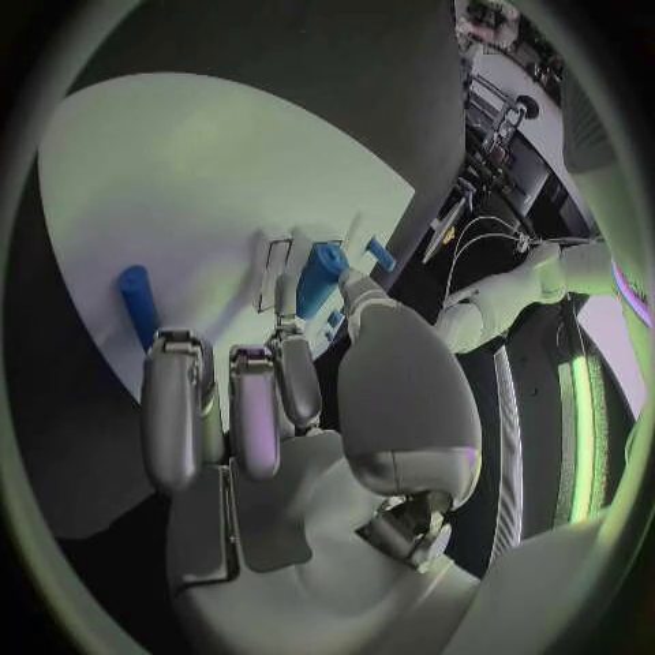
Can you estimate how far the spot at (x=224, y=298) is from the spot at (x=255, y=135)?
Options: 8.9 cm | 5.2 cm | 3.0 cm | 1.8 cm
8.9 cm
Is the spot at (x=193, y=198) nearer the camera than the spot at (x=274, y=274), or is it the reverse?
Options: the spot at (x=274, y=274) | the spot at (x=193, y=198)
the spot at (x=193, y=198)
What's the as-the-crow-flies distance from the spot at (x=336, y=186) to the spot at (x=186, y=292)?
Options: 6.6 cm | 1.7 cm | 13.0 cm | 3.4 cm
13.0 cm
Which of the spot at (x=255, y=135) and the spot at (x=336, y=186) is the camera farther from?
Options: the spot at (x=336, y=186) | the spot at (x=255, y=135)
the spot at (x=336, y=186)
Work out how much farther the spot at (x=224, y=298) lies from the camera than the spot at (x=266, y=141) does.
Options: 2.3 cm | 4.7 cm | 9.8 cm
4.7 cm
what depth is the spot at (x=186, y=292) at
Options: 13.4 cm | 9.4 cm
9.4 cm
